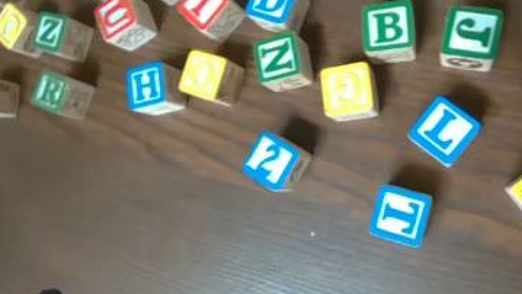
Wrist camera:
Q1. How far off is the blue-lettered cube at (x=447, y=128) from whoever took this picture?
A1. 271 millimeters.

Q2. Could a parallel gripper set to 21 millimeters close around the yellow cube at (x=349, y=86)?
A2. No.

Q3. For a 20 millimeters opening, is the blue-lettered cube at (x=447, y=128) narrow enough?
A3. No.

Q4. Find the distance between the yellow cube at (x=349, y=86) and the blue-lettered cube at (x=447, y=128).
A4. 63 millimeters.

